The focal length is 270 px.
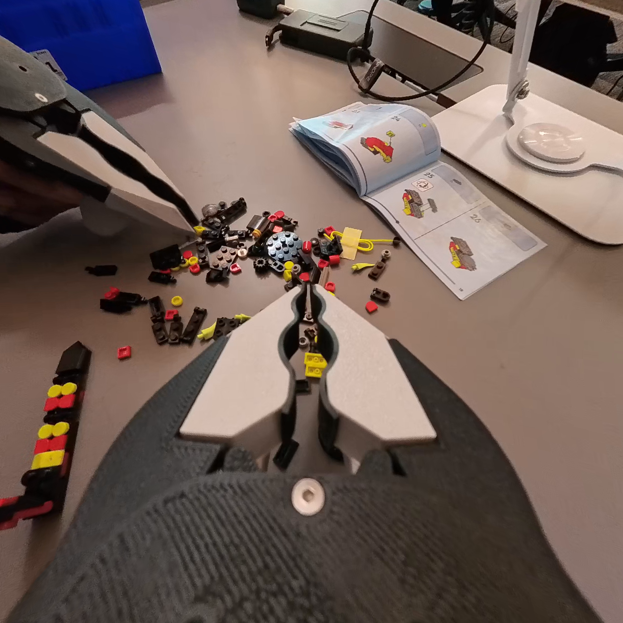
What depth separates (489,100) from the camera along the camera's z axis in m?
0.327

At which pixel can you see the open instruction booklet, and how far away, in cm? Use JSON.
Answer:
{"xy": [406, 183], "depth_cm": 26.5}

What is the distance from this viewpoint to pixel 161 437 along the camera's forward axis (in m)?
0.064

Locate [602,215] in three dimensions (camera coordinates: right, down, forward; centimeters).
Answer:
(26.3, -8.6, 24.5)

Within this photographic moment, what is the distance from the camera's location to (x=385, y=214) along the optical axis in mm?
244

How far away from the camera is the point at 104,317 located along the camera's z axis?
0.679ft

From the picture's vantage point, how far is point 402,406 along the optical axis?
7.1 cm

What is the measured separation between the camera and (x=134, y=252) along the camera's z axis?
234 millimetres

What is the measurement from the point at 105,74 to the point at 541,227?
1.746 feet

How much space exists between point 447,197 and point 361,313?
151mm

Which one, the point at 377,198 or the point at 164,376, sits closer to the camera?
the point at 164,376

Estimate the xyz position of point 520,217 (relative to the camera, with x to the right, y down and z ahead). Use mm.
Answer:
(194, -86, 250)

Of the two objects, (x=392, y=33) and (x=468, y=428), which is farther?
(x=392, y=33)

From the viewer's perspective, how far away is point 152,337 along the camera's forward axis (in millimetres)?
199

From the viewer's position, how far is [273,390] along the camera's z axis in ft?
0.246

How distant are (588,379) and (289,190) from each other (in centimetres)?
28.1

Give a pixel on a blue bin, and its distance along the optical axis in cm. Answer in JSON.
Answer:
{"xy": [75, 30], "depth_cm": 30.0}

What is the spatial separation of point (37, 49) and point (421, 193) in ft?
1.478

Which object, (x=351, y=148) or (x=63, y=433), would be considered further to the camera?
(x=351, y=148)
